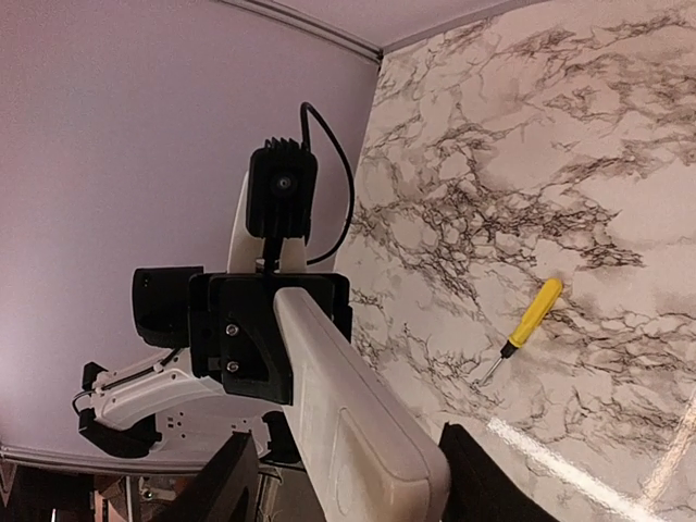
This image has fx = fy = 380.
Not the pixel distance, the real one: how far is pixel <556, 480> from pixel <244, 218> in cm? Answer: Around 37.3 centimeters.
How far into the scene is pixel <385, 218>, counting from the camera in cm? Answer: Around 61.5 centimeters.
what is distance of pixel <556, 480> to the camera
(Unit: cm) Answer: Around 28.6 centimeters.
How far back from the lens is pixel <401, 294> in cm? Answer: Around 55.1 centimeters.
